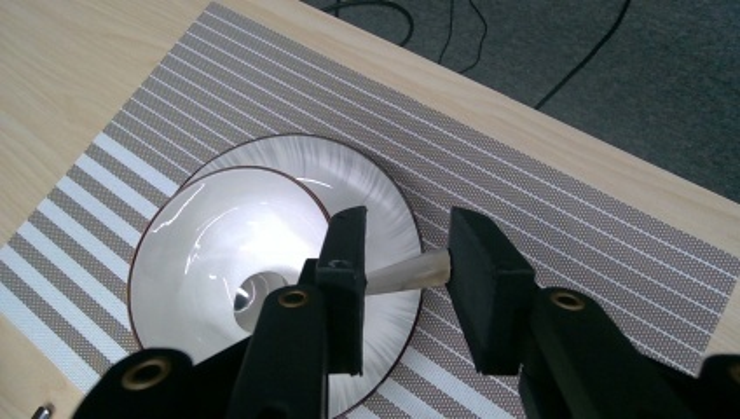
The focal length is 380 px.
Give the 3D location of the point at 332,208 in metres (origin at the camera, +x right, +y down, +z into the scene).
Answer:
(-0.025, 0.000, 0.261)

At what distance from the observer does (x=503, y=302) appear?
0.073m

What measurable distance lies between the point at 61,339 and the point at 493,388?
299 mm

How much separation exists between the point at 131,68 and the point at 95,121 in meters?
0.056

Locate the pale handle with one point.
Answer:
(411, 271)

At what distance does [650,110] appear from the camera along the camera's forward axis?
964 mm

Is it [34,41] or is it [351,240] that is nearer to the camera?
[351,240]

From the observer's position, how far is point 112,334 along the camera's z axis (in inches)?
10.50

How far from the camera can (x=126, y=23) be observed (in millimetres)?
351

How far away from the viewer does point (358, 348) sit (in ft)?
0.250

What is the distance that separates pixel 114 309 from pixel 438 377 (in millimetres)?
232

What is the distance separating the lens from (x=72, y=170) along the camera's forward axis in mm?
312

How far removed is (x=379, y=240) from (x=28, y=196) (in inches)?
11.69

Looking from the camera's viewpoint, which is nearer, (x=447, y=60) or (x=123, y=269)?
(x=123, y=269)

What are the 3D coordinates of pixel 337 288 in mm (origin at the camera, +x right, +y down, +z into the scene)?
(-6, 15, 73)

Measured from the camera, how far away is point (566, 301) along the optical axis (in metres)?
0.069

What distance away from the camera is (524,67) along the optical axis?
1.045 meters

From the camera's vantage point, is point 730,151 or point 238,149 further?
point 730,151
